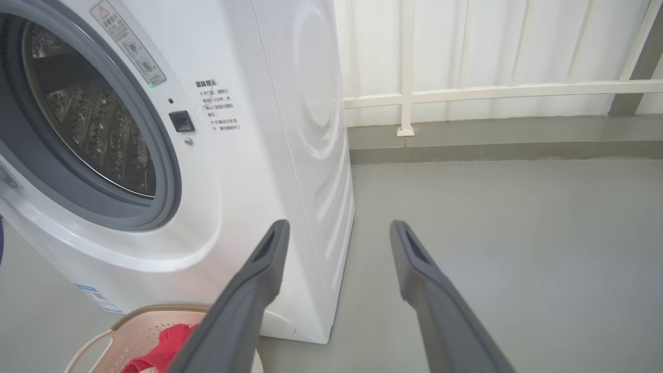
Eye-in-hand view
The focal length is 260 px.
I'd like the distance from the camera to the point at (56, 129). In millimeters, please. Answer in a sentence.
The distance between the camera and the point at (56, 129) comes out to 391 mm.
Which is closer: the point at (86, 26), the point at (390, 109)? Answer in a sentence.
The point at (86, 26) and the point at (390, 109) differ in depth, and the closer of them is the point at (86, 26).
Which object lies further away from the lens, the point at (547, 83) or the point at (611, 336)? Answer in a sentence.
Of the point at (547, 83) and the point at (611, 336), the more distant from the viewpoint is the point at (547, 83).
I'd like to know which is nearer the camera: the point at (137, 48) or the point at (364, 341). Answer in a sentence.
Comparing how far the point at (137, 48) and the point at (364, 341) are from the camera, the nearer is the point at (137, 48).
